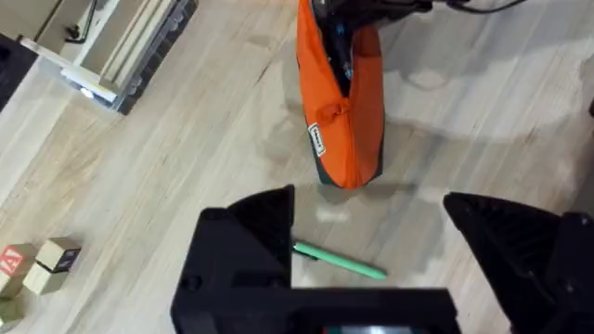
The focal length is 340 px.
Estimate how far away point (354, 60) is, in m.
0.356
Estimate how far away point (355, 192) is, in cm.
42.6
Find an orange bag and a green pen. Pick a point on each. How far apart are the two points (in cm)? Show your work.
Orange bag: pixel (343, 119), depth: about 34.7 cm
Green pen: pixel (303, 249), depth: about 41.5 cm
Offset in the image plane: about 15.4 cm
Depth offset = 41.5 - 34.7 = 6.8 cm
Straight-line distance = sqrt(offset in the image plane^2 + depth offset^2) = sqrt(15.4^2 + 6.8^2) = 16.8 cm
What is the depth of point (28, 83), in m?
0.500
